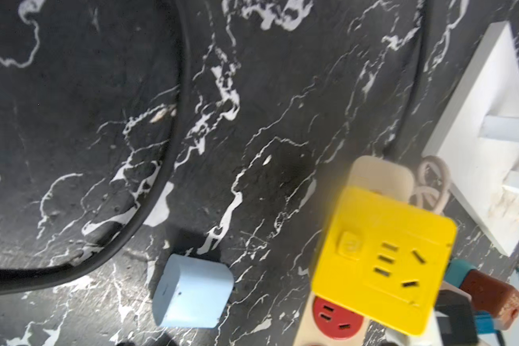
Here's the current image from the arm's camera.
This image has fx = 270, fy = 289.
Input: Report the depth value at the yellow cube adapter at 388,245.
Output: around 13.4 centimeters
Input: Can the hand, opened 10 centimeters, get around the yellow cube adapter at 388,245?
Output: yes
